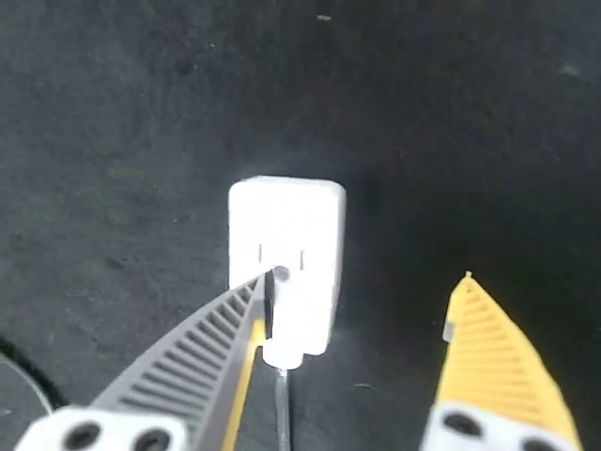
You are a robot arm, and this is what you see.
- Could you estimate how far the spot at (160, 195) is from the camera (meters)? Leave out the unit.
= 0.130
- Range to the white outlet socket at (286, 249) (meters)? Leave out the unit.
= 0.120
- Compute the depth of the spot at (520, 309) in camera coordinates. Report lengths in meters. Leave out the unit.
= 0.128
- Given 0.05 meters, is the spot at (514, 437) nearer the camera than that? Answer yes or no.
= no
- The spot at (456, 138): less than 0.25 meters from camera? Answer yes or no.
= yes
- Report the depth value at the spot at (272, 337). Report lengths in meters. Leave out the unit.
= 0.126
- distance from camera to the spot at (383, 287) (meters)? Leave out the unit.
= 0.130
